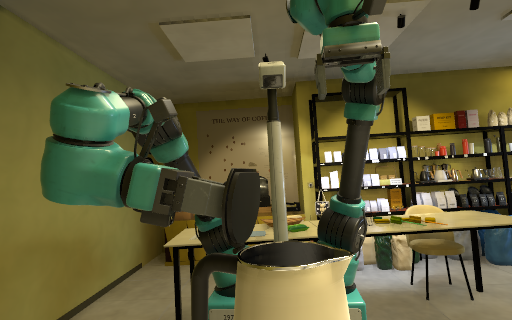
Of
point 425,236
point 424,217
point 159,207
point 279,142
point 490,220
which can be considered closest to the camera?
point 159,207

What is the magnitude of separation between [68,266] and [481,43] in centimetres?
501.2

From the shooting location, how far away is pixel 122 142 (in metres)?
3.822

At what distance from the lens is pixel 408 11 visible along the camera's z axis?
249.8 cm

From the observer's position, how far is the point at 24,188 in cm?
224.7

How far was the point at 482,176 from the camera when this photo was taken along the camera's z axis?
407.8 cm

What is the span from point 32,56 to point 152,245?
123.05 inches

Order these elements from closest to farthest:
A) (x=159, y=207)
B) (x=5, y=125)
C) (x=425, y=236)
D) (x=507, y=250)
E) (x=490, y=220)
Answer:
(x=159, y=207) → (x=5, y=125) → (x=490, y=220) → (x=425, y=236) → (x=507, y=250)

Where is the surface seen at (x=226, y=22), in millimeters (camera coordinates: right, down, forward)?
(-258, -1204, 2501)

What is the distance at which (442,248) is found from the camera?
2.593m

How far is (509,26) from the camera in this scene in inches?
115.98

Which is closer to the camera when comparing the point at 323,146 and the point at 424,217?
the point at 424,217

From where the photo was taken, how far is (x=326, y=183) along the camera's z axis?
3836 mm

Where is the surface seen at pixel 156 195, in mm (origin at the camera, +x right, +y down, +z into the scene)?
(-115, 41, 331)

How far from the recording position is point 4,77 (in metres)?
2.133

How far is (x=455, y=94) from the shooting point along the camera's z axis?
163.91 inches

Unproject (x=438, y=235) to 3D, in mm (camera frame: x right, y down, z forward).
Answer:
(1881, 778, 2942)

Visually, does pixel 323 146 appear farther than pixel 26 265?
Yes

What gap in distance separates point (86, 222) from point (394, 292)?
3194mm

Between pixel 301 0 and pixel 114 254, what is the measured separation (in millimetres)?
3727

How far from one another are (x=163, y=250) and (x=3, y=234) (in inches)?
122.07

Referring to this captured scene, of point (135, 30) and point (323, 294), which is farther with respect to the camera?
point (135, 30)

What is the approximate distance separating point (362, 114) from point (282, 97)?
14.146 feet
